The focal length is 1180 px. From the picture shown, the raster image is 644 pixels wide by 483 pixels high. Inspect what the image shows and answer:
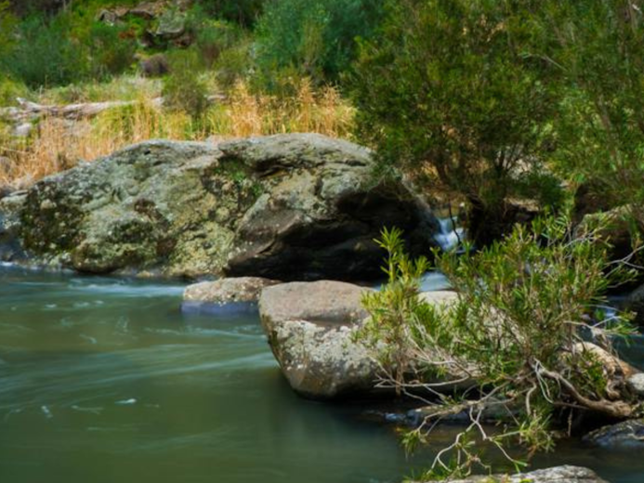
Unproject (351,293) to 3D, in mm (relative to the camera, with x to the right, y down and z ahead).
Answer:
(210, 369, 8329)

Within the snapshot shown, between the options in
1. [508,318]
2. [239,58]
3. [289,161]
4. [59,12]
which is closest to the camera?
[508,318]

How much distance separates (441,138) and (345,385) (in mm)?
4516

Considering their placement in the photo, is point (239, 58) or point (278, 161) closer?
point (278, 161)

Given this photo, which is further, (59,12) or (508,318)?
(59,12)

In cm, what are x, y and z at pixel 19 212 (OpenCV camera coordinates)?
(-357, -35, 1418)

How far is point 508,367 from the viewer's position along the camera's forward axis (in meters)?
5.70

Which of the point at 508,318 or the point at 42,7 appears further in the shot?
the point at 42,7

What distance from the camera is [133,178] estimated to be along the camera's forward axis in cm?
1392

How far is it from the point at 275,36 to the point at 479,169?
1207cm

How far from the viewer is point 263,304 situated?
8.04 metres

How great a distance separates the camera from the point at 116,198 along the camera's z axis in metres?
13.8

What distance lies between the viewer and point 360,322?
7.51 metres

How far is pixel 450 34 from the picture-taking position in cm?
1098

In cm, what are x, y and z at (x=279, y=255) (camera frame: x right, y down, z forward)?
(-42, 14, 1184)

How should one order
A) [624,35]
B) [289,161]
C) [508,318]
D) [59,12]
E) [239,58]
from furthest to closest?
[59,12] > [239,58] > [289,161] > [624,35] > [508,318]

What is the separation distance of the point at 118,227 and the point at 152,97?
8.35m

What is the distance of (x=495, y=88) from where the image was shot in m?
10.7

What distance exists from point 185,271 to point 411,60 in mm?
3583

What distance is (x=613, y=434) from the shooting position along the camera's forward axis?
5.96 meters

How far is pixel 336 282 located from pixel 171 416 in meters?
2.03

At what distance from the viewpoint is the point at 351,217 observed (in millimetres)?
11993

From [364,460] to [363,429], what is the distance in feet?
1.72
